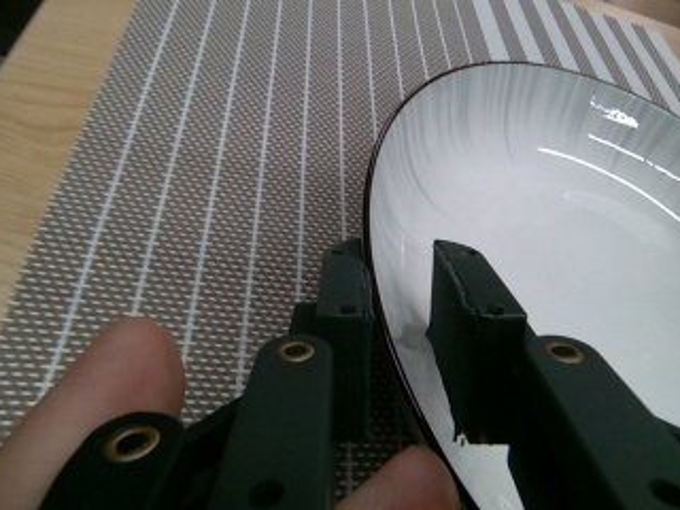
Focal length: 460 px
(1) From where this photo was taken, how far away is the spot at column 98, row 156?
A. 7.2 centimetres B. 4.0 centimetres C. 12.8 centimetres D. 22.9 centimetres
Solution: C
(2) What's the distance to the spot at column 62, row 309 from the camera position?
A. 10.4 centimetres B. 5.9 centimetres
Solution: A
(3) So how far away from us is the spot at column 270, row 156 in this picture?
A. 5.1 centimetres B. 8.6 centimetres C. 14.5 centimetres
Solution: C
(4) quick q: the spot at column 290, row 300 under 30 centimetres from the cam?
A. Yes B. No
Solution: A
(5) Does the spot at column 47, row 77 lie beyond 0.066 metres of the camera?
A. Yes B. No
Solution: A
